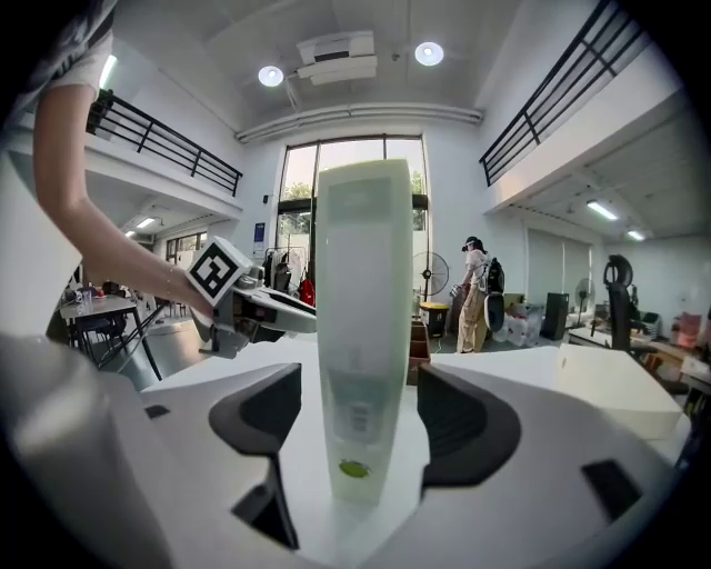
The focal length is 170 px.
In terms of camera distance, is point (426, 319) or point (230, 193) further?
point (230, 193)

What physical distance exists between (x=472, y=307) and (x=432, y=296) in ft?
4.019

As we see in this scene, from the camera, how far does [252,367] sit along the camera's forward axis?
0.372 metres

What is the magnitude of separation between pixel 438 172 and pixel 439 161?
0.984 ft

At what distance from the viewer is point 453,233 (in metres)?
2.931

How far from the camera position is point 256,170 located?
11.474 feet

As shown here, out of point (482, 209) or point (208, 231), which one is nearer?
point (482, 209)

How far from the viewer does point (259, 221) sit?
350.6 centimetres

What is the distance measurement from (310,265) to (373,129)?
3605mm

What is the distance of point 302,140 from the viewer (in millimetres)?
3503

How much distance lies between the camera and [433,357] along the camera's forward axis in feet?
1.541

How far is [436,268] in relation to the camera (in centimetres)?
294.4

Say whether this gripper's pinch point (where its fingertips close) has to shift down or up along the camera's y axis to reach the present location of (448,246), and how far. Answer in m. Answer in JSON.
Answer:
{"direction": "up", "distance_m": 0.705}

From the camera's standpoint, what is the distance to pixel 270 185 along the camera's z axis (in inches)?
136.37

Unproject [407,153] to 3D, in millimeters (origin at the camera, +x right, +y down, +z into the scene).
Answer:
(1216, -2964, 3289)

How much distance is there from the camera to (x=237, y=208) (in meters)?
3.427

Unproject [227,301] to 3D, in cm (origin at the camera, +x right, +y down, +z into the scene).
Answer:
(-15.7, 2.7, 17.4)

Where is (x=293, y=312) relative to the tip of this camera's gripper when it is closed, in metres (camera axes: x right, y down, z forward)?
(-0.070, -0.012, 0.092)

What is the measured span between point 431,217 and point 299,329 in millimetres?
3476

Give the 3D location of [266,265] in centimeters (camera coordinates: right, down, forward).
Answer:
(-190.2, -31.3, 329.6)

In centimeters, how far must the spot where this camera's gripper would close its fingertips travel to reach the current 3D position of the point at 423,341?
34.3

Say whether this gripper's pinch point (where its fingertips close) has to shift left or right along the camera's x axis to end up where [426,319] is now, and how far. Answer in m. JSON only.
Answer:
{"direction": "right", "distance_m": 1.133}

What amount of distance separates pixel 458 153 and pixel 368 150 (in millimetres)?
2073

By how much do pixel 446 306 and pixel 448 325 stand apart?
22.99 inches

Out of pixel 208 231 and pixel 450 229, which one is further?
pixel 208 231
